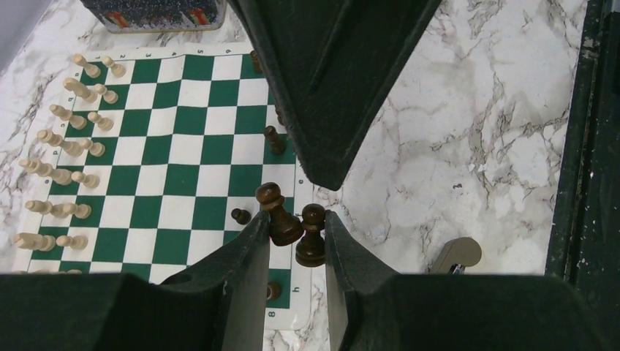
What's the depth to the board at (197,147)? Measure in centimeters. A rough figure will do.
Roughly 37cm.
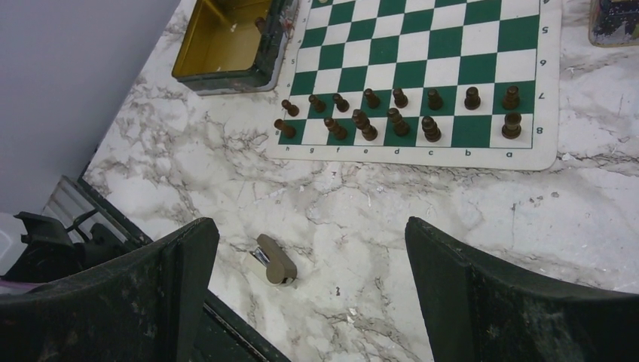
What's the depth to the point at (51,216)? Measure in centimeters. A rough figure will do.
Roughly 66cm.
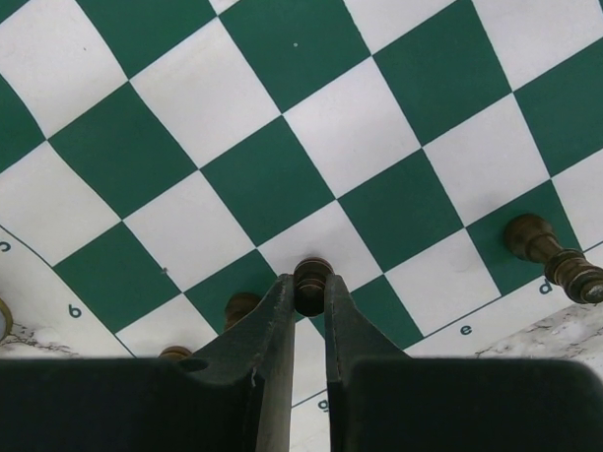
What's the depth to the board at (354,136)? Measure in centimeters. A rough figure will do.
Roughly 15cm.
